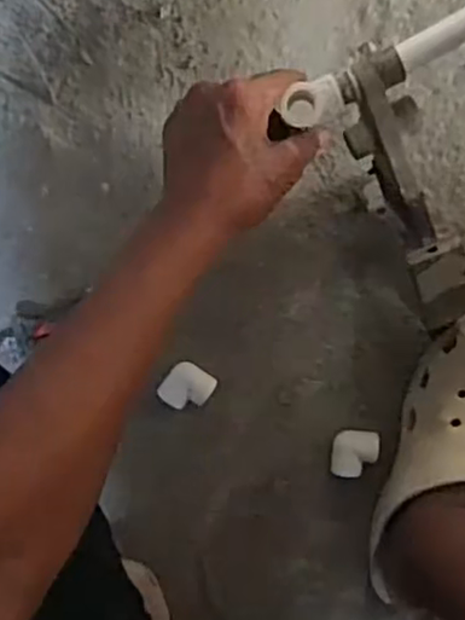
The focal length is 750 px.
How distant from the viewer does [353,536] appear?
714mm

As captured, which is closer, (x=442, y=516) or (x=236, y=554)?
(x=442, y=516)

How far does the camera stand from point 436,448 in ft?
2.13

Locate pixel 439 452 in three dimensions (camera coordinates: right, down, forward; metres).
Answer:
(0.178, 0.123, 0.650)

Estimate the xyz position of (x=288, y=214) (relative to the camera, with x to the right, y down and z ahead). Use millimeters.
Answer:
(50, -86, 678)

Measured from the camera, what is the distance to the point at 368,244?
67.7 cm

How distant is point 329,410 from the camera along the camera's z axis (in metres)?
0.71

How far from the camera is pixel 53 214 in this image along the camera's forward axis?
0.68 metres

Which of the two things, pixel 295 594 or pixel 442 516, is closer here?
pixel 442 516

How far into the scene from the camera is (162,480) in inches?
28.78

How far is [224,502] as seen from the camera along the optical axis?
72.5 centimetres

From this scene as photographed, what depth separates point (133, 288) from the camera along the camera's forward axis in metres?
0.43

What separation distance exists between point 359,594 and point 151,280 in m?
0.44

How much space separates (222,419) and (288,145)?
0.32m

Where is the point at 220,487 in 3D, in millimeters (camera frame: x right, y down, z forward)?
(-12, 172, 725)

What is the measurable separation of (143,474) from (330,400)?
196mm

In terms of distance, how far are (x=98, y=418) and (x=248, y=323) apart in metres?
0.31

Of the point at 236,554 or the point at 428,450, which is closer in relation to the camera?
the point at 428,450

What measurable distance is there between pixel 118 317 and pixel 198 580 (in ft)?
1.31

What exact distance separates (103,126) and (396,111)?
266 mm

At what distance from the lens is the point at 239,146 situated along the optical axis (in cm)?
46.1
